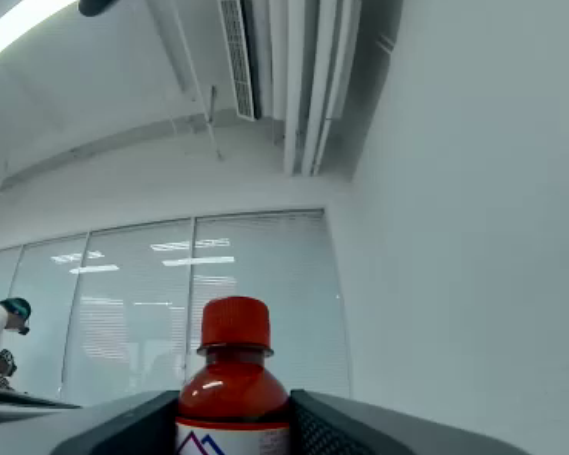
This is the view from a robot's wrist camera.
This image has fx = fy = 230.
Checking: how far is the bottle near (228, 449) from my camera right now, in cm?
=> 5.3 centimeters
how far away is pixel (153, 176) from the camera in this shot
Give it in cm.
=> 217.1 centimeters
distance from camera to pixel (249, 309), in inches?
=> 3.4 inches
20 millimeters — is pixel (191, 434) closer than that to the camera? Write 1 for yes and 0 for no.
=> 0
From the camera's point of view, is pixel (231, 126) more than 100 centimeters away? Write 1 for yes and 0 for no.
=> 1
